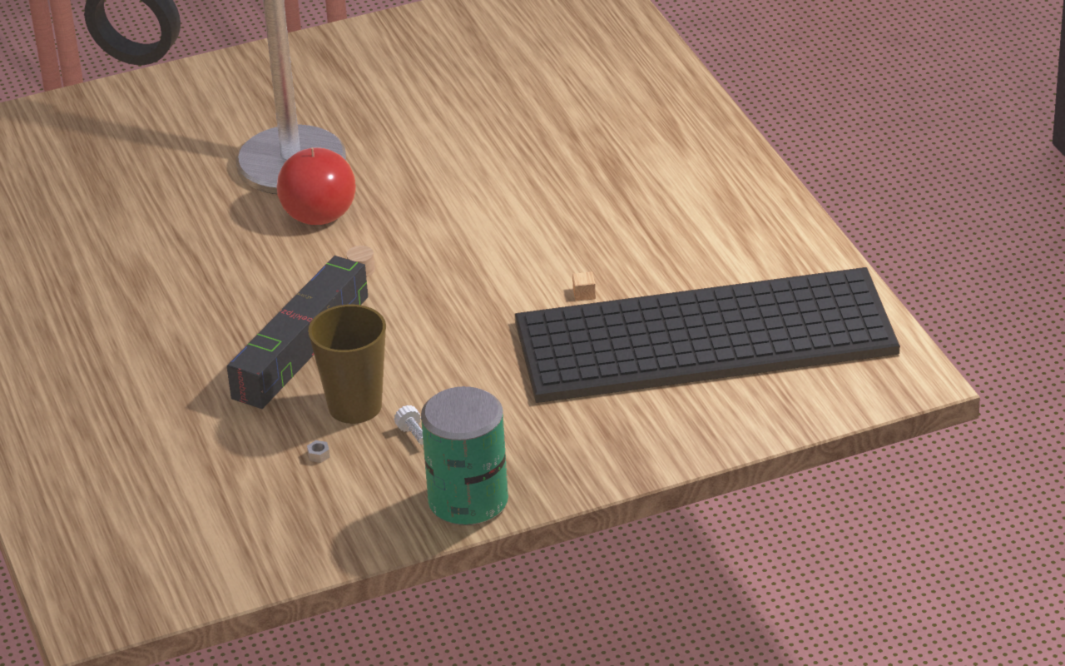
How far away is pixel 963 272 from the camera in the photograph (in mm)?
4112

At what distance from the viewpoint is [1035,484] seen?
375.7 centimetres

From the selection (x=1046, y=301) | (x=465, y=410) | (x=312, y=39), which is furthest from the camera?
(x=1046, y=301)

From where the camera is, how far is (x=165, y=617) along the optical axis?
8.666ft

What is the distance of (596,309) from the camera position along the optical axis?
9.646ft

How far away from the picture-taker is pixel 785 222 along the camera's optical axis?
3.07 meters

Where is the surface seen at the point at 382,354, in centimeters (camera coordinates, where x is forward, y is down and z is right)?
(280.9, 2.0, -14.2)

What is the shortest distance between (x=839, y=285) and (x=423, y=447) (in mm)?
500

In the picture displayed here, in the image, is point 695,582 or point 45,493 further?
point 695,582

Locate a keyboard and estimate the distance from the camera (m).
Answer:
(704, 334), 2.901 m

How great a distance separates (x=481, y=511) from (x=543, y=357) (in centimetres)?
23.0

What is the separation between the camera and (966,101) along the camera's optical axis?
4.44m

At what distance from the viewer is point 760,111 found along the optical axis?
4446mm

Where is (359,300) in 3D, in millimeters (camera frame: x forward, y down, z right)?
(2982, -32, -174)

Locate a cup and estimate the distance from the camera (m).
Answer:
[350, 360], 2.784 m

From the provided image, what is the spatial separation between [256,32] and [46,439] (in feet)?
6.32

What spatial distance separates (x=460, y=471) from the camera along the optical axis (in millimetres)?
2676

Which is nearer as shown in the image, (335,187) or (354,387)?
(354,387)

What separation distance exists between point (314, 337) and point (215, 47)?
6.271 ft
